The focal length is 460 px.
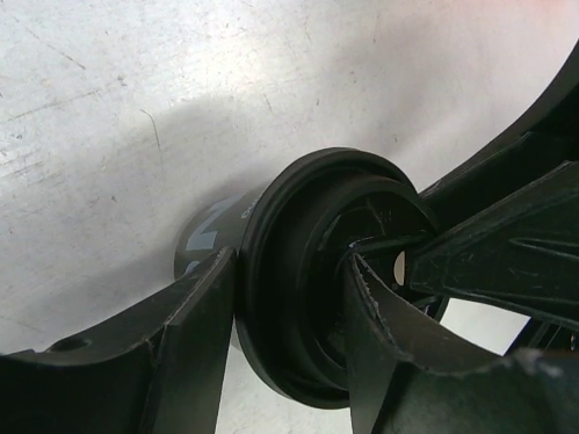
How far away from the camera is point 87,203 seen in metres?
0.198

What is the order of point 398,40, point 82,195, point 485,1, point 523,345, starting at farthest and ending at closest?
1. point 523,345
2. point 485,1
3. point 398,40
4. point 82,195

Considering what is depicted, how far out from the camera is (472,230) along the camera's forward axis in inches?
5.81

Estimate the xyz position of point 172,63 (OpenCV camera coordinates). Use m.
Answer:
(-0.056, -0.074, 0.220)

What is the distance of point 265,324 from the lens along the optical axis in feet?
0.464

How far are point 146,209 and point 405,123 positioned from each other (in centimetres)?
19.4

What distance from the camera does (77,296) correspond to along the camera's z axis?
196 mm

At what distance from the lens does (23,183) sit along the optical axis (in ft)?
0.605

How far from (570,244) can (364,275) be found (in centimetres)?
7.4

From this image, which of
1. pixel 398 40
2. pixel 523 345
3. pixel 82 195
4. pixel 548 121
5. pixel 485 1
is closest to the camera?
pixel 548 121

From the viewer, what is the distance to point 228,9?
238 mm

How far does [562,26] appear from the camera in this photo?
475 mm

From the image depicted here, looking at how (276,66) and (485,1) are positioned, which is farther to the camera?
(485,1)

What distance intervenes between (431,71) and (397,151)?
0.075m

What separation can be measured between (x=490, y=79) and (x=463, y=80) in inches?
1.63

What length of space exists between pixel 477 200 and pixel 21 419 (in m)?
0.176

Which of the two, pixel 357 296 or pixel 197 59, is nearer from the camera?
pixel 357 296

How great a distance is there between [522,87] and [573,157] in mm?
286

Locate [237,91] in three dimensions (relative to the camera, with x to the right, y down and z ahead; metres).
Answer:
(-0.027, -0.067, 0.242)

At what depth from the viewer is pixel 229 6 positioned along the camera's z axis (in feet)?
0.783

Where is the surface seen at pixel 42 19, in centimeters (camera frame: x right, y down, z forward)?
(-10.2, -8.2, 18.7)

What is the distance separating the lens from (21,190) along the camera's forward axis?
18.4 cm

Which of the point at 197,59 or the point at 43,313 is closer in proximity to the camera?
the point at 43,313
